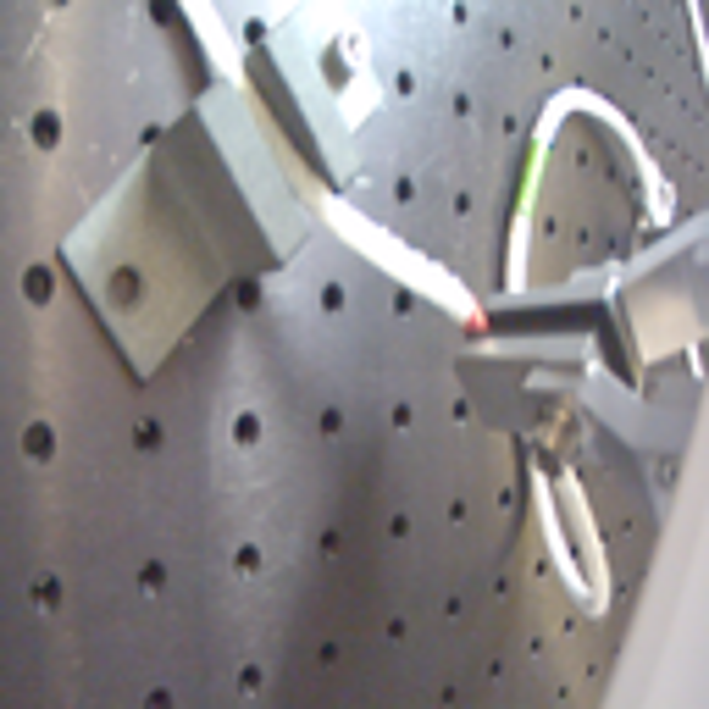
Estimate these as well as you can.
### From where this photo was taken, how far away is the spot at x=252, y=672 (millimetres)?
Depth: 147 mm.

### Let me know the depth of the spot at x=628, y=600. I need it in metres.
Looks like 0.261 m.

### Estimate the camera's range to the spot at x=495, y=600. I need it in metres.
I'd estimate 0.194 m.

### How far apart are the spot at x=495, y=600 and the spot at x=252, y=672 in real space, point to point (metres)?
About 0.090 m apart.

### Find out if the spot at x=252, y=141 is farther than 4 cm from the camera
yes

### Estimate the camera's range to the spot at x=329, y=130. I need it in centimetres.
The depth is 11.4 cm.

